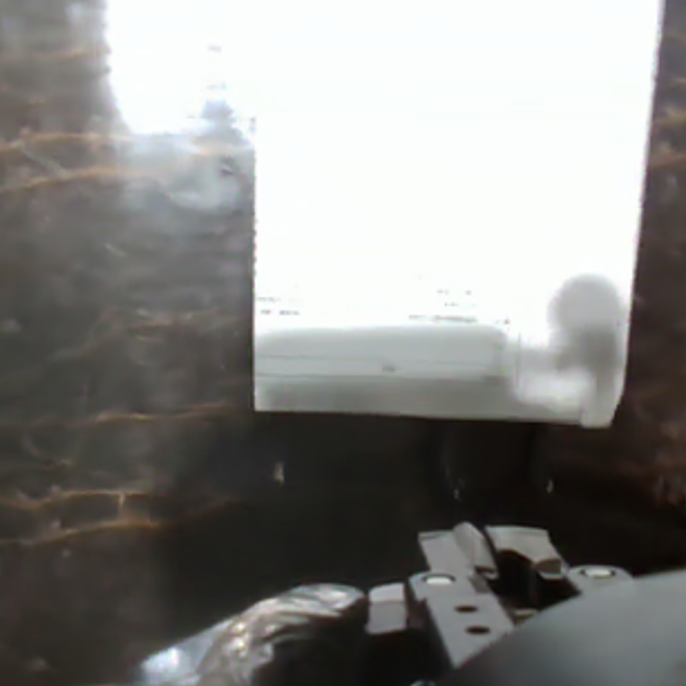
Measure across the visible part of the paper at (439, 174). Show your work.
Physical size ≈ 15.2 cm
Edges: (255, 174), (642, 174)
Size in pixels = 642 - 255 = 387 px
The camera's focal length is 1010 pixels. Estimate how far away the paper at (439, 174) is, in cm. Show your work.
Depth = focal length * physical size / size in pixels = 1010 * 15.2 / 387 = 39.7 cm
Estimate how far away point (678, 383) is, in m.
0.431
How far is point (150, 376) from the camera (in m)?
0.419
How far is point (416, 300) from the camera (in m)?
0.411
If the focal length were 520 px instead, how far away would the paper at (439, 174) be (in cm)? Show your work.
Depth = focal length * physical size / size in pixels = 520 * 15.2 / 387 = 20.4 cm
